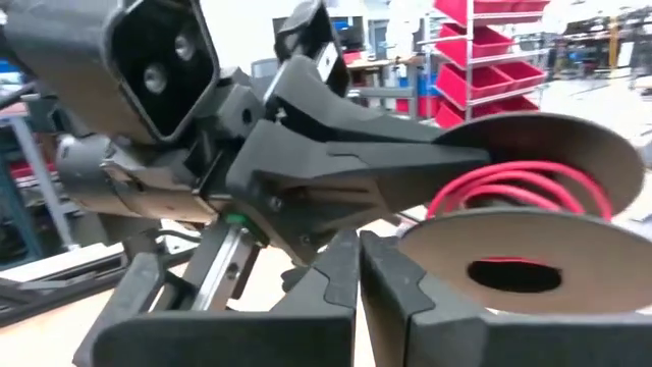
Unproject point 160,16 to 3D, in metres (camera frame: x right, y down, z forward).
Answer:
(-0.055, -0.055, 0.107)

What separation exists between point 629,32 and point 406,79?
3684 mm

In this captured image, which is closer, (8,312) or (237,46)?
(8,312)

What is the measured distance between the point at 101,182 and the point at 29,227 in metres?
2.30

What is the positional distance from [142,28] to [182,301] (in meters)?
0.09

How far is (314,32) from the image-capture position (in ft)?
0.57

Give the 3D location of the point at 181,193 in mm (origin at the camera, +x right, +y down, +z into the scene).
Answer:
(-58, 3, 130)

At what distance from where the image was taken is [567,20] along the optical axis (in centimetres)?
489.9

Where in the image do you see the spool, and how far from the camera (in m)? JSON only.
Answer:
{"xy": [530, 218], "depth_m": 0.084}

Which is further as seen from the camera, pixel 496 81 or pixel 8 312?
pixel 496 81

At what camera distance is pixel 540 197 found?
0.314 feet

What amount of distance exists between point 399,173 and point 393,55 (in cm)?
337.0

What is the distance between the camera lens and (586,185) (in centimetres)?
9.6

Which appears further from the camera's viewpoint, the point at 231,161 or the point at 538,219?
the point at 231,161

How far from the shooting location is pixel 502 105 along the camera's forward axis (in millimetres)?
3167

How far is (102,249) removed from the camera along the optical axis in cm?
56.5

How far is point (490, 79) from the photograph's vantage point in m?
2.95

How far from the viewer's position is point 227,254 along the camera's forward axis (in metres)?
0.12
